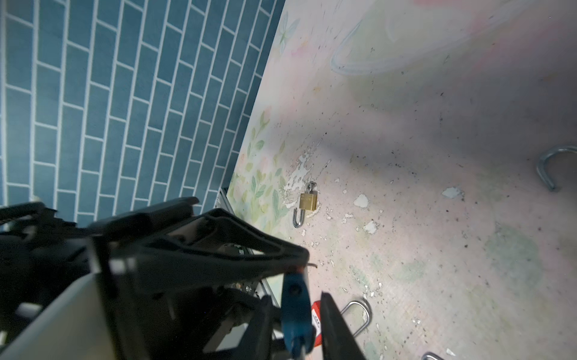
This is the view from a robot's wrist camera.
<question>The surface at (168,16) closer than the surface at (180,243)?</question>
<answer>Nope.</answer>
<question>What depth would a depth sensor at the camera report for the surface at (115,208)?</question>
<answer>~61.6 cm.</answer>
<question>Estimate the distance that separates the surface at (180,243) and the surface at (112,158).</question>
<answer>~65.0 cm.</answer>
